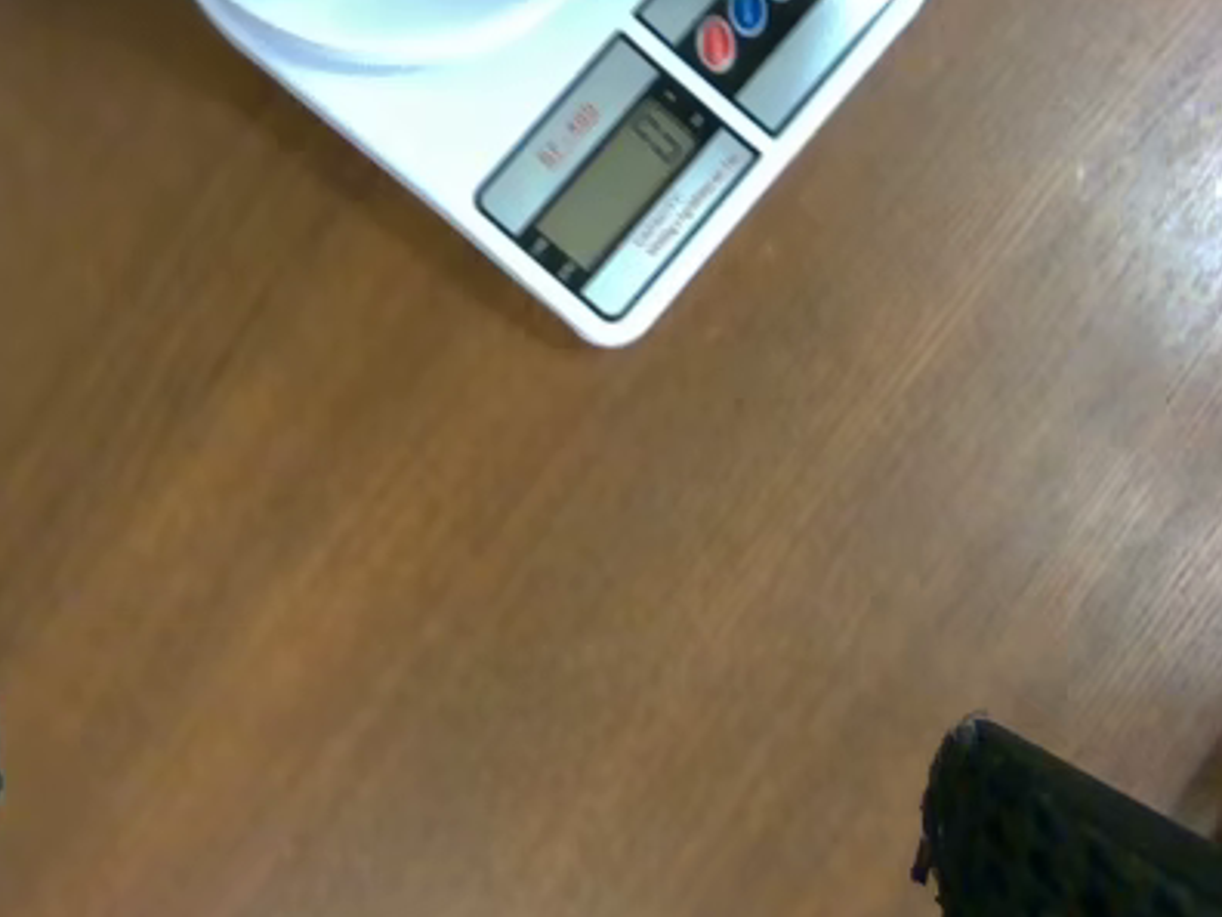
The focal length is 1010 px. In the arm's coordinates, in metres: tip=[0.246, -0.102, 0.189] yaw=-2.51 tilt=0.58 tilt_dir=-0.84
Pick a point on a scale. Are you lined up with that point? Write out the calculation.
Scale: at (587, 50)
Where the gripper would land: (518, 611)
Error right in the picture ≈ 0.020 m
Error up in the picture ≈ 0.163 m
Picture right, in the arm's axes = (cos(yaw), sin(yaw)) = (cos(-2.51), sin(-2.51)) = (-0.807, -0.590)
Picture up, in the arm's axes = (-sin(yaw), cos(yaw)) = (0.590, -0.807)
Move = error right × picture right + error up × picture up = 0.020 × (-0.807, -0.590) + 0.163 × (0.590, -0.807) = (0.080, -0.143) m
Goal = tip + move = (0.246, -0.102) + (0.080, -0.143) = (0.326, -0.245) m
Length of the move = √(0.080² + (-0.143)²) = 0.164 m
Lined up (within 0.02 m)? 0.164 ≥ 0.02, so no
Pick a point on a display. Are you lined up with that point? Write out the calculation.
Display: at (637, 165)
Where the gripper would land: (518, 611)
Error right in the picture ≈ 0.034 m
Error up in the picture ≈ 0.130 m
Picture right, in the arm's axes = (cos(yaw), sin(yaw)) = (cos(-2.51), sin(-2.51)) = (-0.807, -0.590)
Picture up, in the arm's axes = (-sin(yaw), cos(yaw)) = (0.590, -0.807)
Move = error right × picture right + error up × picture up = 0.034 × (-0.807, -0.590) + 0.130 × (0.590, -0.807) = (0.049, -0.125) m
Goal = tip + move = (0.246, -0.102) + (0.049, -0.125) = (0.295, -0.227) m
Length of the move = √(0.049² + (-0.125)²) = 0.134 m
Lined up (within 0.02 m)? 0.134 ≥ 0.02, so no
